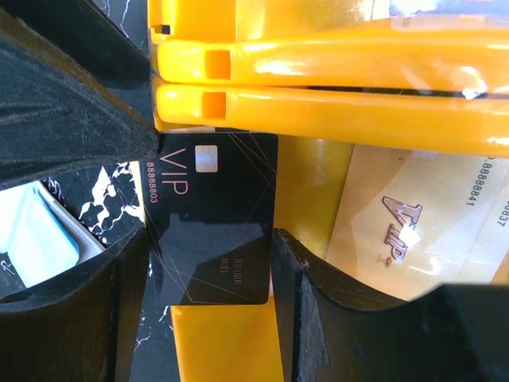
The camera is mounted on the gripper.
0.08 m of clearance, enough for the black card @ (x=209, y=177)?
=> Yes
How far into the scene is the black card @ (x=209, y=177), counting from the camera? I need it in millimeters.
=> 130 mm
